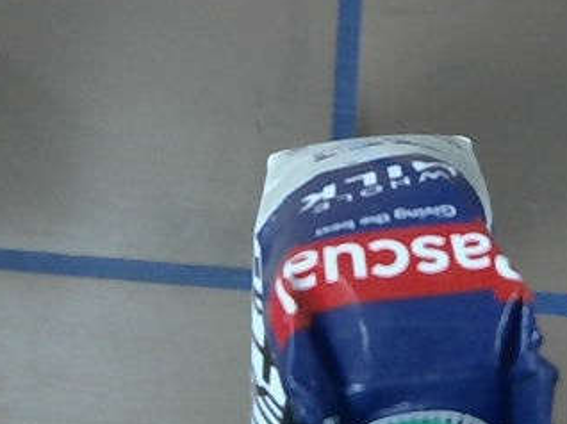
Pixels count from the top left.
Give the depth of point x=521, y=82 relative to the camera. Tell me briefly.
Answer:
About 33.8 cm.
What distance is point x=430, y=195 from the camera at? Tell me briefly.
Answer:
I'd say 16.4 cm.
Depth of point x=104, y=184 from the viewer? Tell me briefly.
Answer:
Maybe 37.3 cm.
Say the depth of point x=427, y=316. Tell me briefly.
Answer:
It's roughly 14.1 cm from the lens.
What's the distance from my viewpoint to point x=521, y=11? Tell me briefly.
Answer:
The depth is 33.2 cm.
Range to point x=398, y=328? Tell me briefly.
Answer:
It's roughly 14.1 cm from the lens.
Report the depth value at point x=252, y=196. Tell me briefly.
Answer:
Maybe 36.5 cm.
